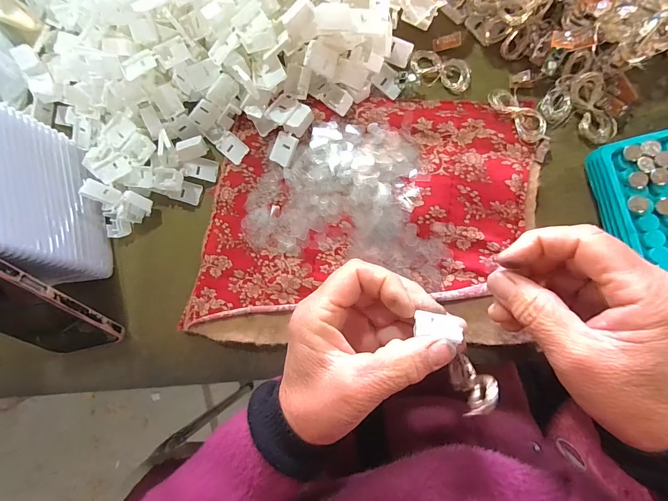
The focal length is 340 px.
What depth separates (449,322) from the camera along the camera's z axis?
0.209m

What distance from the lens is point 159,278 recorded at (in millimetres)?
334

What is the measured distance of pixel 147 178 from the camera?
31.1 cm

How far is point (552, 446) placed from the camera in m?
0.313

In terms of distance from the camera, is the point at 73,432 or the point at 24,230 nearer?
the point at 24,230

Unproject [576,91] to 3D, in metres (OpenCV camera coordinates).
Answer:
(0.188, -0.123, 0.264)

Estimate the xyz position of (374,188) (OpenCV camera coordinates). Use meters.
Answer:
(0.034, -0.051, 0.281)

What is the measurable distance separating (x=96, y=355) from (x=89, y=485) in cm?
115.9

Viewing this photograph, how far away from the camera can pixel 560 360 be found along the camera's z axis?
0.591 ft

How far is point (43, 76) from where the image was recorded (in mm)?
334

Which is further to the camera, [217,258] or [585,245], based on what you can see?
[217,258]

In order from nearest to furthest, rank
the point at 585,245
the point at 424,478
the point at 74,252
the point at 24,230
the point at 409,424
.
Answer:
the point at 585,245 → the point at 424,478 → the point at 24,230 → the point at 74,252 → the point at 409,424

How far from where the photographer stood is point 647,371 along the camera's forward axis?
0.521 ft

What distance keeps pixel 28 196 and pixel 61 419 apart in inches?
48.15

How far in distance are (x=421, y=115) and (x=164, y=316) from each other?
0.297 m

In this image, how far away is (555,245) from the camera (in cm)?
19.1

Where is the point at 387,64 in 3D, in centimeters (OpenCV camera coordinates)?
(4.6, -16.1, 29.3)

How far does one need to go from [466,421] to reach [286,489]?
0.184 m

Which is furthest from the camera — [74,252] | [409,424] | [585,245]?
[409,424]

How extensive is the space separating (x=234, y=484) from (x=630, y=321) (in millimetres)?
239

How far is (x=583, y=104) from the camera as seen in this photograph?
10.45 inches

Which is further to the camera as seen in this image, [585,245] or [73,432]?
[73,432]

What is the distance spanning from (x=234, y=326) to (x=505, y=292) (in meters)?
0.214
